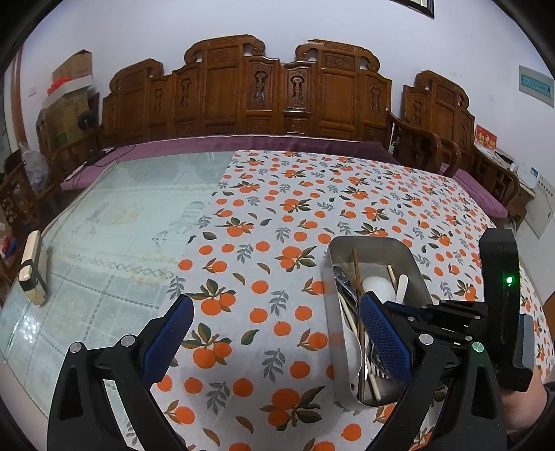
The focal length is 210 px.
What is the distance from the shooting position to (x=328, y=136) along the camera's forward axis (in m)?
1.16

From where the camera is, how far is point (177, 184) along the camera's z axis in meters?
0.49

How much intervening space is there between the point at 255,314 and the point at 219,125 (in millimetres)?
1242

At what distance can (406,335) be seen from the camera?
0.233ft

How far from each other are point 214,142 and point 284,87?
0.53 metres

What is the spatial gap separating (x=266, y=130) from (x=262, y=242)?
3.434ft

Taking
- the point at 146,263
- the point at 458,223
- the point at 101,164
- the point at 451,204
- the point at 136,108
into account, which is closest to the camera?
the point at 146,263

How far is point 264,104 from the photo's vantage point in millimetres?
1096

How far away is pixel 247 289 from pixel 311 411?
6.76 inches

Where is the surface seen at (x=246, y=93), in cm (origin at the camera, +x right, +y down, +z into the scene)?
(-18.2, -85.7, 106.4)

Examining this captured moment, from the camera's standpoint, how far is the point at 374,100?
3.351 ft

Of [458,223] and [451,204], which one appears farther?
[451,204]

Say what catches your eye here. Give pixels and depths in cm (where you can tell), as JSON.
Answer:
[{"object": "tablecloth", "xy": [312, 207], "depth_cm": 41.2}, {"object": "steel tray", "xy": [409, 270], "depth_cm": 25.1}, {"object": "small wooden brush", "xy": [31, 267]}, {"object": "glass-topped table", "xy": [114, 222]}]

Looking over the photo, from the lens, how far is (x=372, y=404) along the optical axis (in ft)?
0.50

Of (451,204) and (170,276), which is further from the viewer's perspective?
(451,204)

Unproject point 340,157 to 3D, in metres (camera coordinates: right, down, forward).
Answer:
(0.202, -0.251, 0.628)

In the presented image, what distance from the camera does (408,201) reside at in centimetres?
45.8

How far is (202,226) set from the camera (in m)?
0.36
